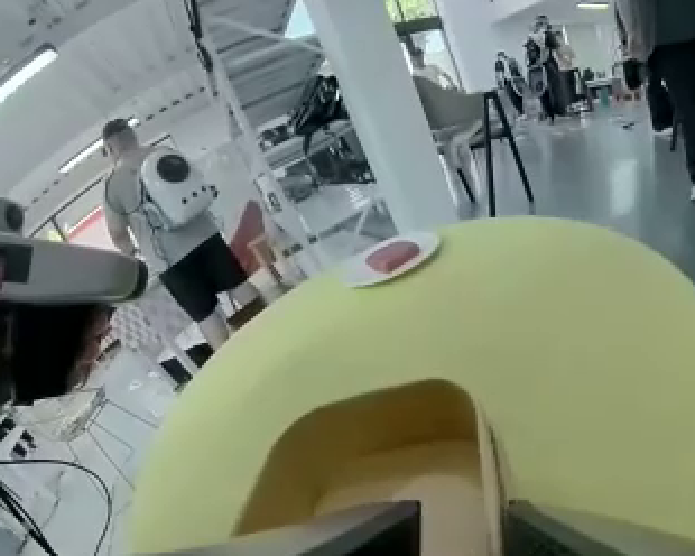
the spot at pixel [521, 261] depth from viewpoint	0.33 m
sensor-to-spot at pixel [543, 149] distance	2.72 m
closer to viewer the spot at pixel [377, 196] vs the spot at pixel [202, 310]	The spot at pixel [377, 196]
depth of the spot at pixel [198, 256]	2.04 m
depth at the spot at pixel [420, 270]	0.42 m
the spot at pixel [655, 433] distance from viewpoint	0.11 m
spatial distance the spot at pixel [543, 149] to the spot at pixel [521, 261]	3.09 m
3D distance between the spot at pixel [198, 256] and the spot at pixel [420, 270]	1.88 m
